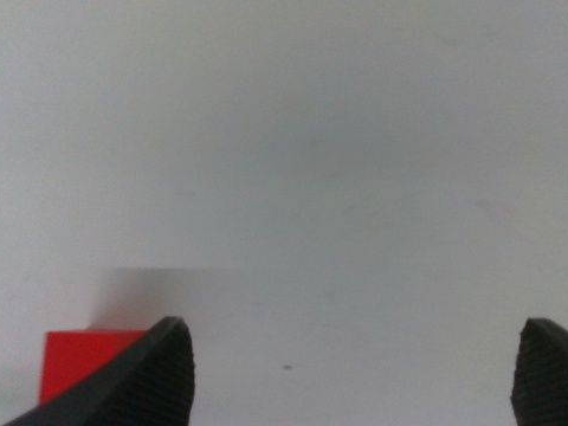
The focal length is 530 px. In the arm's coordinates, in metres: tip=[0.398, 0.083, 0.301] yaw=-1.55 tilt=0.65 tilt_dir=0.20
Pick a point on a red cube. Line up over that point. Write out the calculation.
Red cube: at (83, 360)
Spot straight below the gripper: (387, 368)
Offset right in the image ≈ -0.193 m
Offset up in the image ≈ 0.004 m
Image right, in the arm's axes = (cos(yaw), sin(yaw)) = (cos(-1.55), sin(-1.55)) = (0.021, -1.000)
Image up, in the arm's axes = (-sin(yaw), cos(yaw)) = (1.000, 0.021)
Move = offset right × image right + offset up × image up = -0.193 × (0.021, -1.000) + 0.004 × (1.000, 0.021) = (0.000, 0.193) m
Goal = tip + move = (0.398, 0.083) + (0.000, 0.193) = (0.398, 0.276) m
Length of the move = √(0.000² + 0.193²) = 0.193 m
Lined up before moving (within 0.02 m)? 0.193 ≥ 0.02, so no
